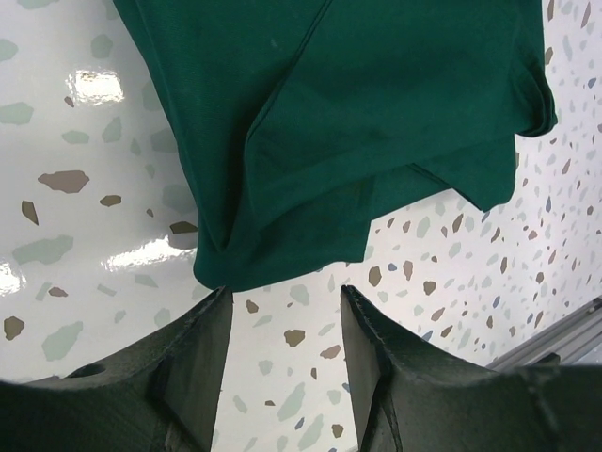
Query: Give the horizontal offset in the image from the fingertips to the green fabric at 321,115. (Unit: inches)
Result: right: 0.6
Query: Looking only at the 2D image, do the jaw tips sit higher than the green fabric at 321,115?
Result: no
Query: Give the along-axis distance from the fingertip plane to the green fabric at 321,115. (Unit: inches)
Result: 3.3
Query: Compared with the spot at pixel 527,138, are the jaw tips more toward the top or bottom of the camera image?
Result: bottom
